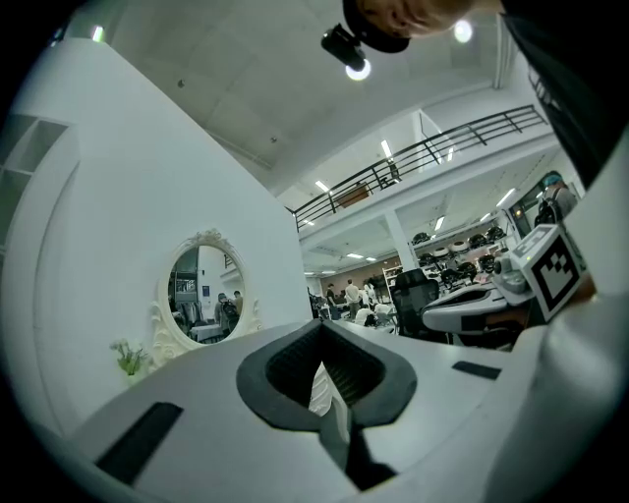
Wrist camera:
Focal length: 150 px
Measure the surface at (321, 217) to the railing at (423, 158), straight line. No need to be exact. Spell it out. Answer: two hundred eighty-three centimetres
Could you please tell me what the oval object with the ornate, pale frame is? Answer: It is a mirror.
Quick one: depth of the surface at (389, 219)? No need to be exact. Spell it out. Answer: two hundred sixty-three centimetres
Depth estimate for the surface at (314, 150), please. No need to be exact. Spell it out. Answer: four hundred eight centimetres
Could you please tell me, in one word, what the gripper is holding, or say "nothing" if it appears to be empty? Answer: Nothing
Camera distance of the railing at (423, 158)? No need to be exact. Spell it out. Answer: two hundred fifty-four centimetres
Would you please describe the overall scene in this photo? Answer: This is a wide, fisheye view of a bright indoor space with white walls, a high ceiling and an upper level. There is an ornate mirror and some flowers on the left, while several people, a dark office chair and shelves of equipment are visible in the background on the right. A person wearing dark clothing leans in at the top.
